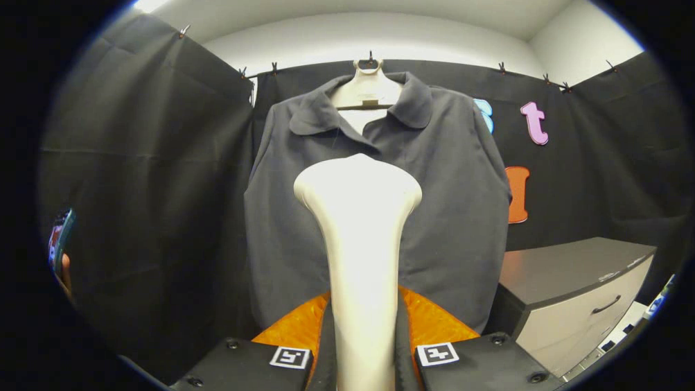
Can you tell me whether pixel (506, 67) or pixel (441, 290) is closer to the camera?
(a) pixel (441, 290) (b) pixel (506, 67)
a
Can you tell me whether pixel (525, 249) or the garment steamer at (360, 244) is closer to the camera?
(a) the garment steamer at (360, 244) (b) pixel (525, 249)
a
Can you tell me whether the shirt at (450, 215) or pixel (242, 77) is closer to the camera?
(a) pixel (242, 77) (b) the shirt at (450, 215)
b
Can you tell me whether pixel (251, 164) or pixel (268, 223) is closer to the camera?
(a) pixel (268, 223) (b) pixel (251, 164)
a
